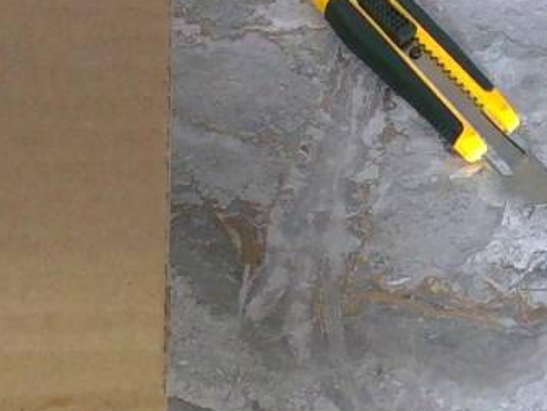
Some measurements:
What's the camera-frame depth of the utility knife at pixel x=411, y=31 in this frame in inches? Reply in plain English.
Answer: The utility knife at pixel x=411, y=31 sits 11.1 in from the camera.
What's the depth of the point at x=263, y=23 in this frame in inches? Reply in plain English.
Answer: The point at x=263, y=23 sits 12.2 in from the camera.
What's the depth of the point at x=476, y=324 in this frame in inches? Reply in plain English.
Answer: The point at x=476, y=324 sits 10.1 in from the camera.
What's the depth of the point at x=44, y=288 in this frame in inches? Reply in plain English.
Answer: The point at x=44, y=288 sits 4.0 in from the camera.
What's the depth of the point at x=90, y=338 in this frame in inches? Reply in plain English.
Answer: The point at x=90, y=338 sits 3.8 in from the camera.
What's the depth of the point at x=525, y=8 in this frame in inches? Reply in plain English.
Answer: The point at x=525, y=8 sits 12.0 in from the camera.
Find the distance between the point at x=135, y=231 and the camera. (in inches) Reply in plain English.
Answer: The z-distance from the camera to the point at x=135, y=231 is 4.1 in.
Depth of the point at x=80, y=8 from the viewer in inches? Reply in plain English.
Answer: The distance from the camera to the point at x=80, y=8 is 4.7 in.
